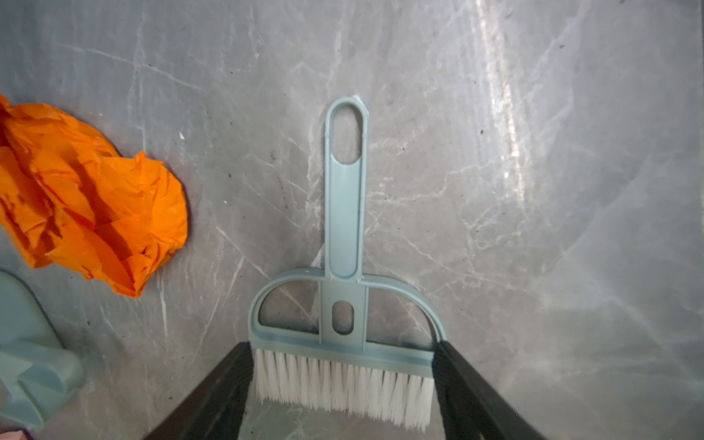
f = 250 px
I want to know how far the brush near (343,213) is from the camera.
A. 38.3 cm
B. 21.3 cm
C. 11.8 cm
C.
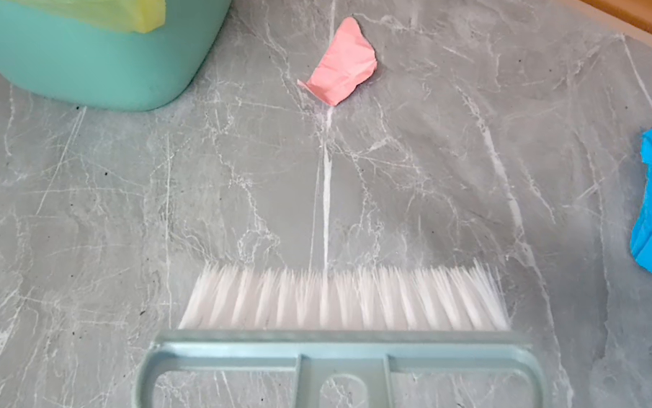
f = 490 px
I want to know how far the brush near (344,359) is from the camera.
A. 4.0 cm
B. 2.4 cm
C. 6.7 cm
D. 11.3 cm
D.
